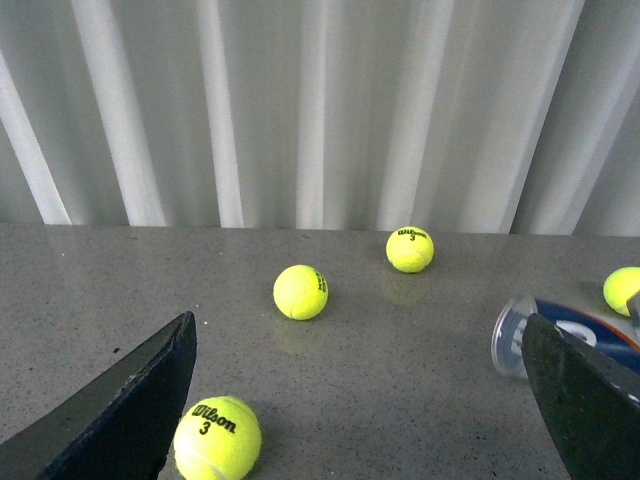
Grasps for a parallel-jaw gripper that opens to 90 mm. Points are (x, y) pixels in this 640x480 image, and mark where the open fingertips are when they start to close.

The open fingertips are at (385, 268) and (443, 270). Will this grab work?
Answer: No

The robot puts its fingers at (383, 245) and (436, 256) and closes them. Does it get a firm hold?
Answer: Yes

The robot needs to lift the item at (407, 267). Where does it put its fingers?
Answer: [[382, 251], [437, 252]]

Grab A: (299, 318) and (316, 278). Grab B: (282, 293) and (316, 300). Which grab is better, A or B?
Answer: A

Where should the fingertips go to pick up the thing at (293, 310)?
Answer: [[270, 287], [331, 303]]

